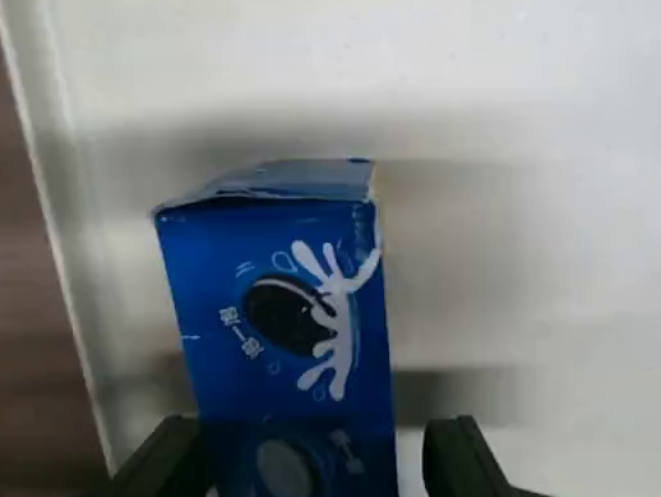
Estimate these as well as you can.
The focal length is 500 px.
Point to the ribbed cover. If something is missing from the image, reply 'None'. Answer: None
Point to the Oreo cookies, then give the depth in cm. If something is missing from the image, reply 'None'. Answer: (299, 385), 12 centimetres
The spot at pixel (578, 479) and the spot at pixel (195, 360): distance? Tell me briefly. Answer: Around 16 centimetres.
